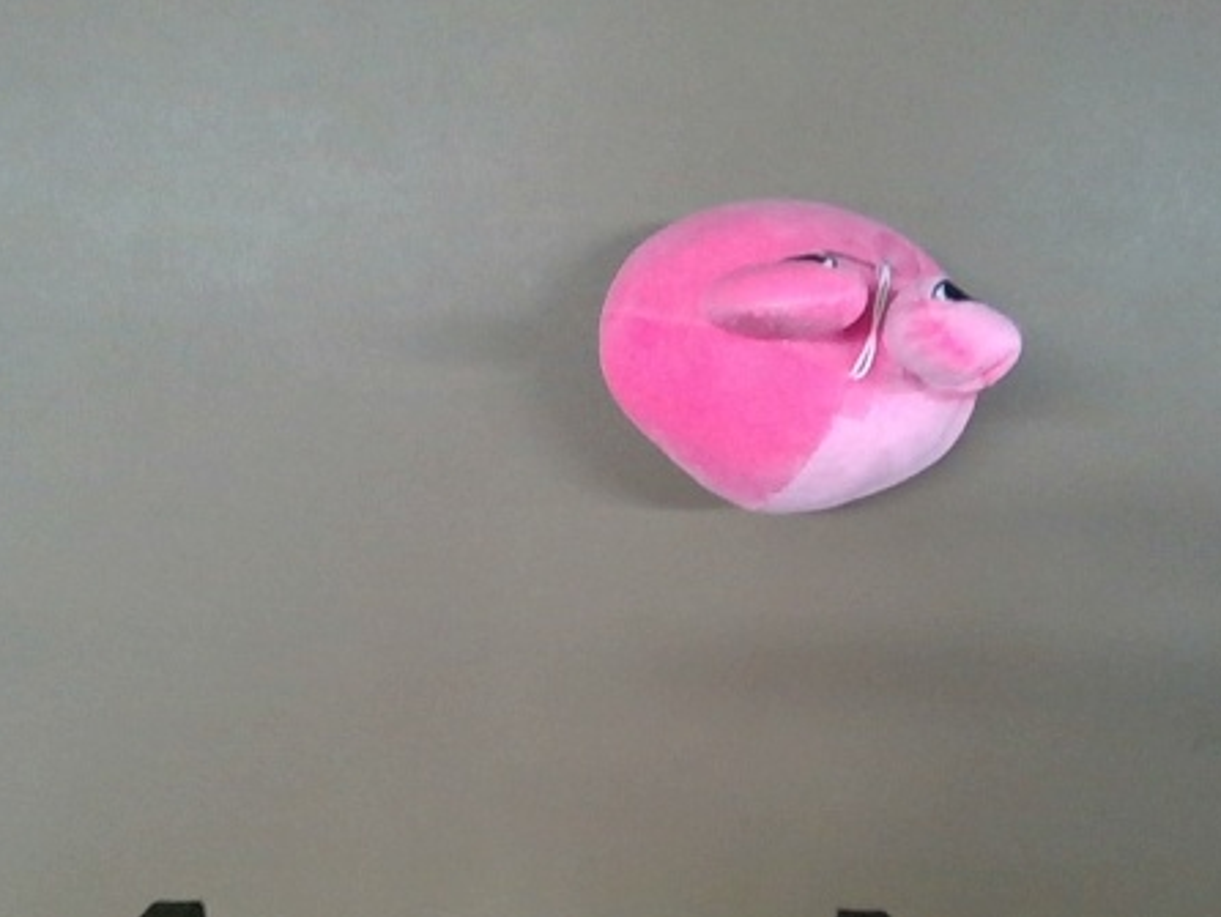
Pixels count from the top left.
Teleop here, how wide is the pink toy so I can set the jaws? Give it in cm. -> 17.0
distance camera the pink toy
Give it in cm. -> 44.4
